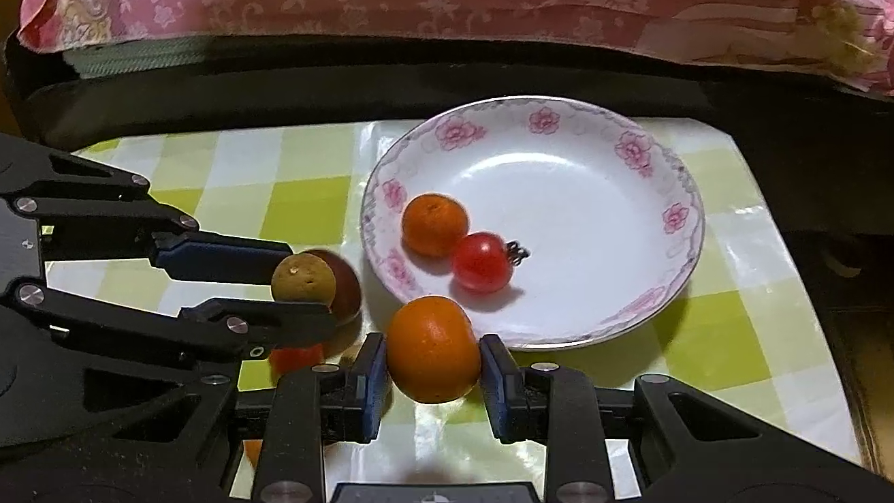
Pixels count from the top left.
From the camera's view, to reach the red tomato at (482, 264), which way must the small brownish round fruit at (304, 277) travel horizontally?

right

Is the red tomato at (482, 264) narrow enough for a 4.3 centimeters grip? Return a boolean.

true

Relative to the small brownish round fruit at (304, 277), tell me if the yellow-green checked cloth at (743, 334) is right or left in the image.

right

